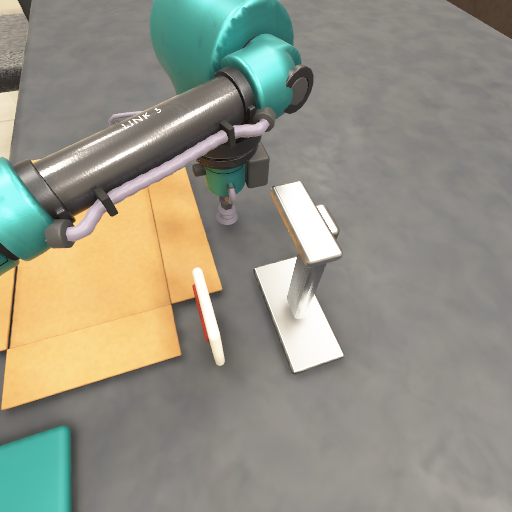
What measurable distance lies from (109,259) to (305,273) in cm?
21.0

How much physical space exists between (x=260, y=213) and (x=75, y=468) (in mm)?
283

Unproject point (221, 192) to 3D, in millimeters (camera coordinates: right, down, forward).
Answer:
(-33, -62, 305)

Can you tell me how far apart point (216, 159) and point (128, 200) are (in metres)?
0.162

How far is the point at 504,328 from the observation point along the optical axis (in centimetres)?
29.9

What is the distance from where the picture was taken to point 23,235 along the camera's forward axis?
12.5 cm

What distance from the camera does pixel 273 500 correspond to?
22.2 cm

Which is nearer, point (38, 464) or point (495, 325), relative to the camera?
point (38, 464)

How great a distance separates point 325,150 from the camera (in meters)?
0.438

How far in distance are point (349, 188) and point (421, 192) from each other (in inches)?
3.58

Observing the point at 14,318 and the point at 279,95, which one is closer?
the point at 279,95

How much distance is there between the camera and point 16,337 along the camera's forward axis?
0.908ft

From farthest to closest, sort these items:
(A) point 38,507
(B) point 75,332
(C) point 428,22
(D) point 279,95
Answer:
1. (C) point 428,22
2. (B) point 75,332
3. (A) point 38,507
4. (D) point 279,95

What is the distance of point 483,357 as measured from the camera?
0.283 m

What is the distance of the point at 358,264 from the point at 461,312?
4.17 inches

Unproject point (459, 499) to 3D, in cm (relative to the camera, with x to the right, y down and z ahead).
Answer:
(14.6, 17.4, 22.6)

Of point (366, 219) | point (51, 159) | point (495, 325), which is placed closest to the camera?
point (51, 159)

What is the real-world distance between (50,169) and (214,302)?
197 millimetres

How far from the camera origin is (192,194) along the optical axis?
37.4 cm

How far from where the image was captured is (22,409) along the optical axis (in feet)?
0.817

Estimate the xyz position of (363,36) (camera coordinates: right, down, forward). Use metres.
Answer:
(0.220, -0.449, 0.644)

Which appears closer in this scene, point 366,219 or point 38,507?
point 38,507

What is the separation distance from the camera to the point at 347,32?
2.140 ft
